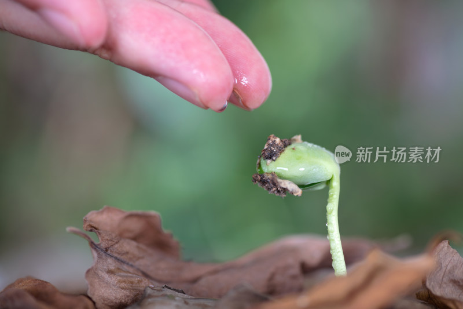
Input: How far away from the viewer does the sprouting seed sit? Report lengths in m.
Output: About 0.142 m
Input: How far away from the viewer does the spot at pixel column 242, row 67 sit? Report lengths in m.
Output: About 0.168 m
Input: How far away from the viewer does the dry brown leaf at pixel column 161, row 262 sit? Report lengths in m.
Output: About 0.164 m
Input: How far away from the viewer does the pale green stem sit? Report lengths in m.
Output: About 0.142 m
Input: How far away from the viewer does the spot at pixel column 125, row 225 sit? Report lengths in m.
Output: About 0.160 m
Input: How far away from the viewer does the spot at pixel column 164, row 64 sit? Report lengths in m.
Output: About 0.145 m
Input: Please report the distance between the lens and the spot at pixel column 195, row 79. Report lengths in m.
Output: About 0.145 m
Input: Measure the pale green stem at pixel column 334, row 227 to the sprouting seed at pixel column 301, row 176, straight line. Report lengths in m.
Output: About 0.013 m
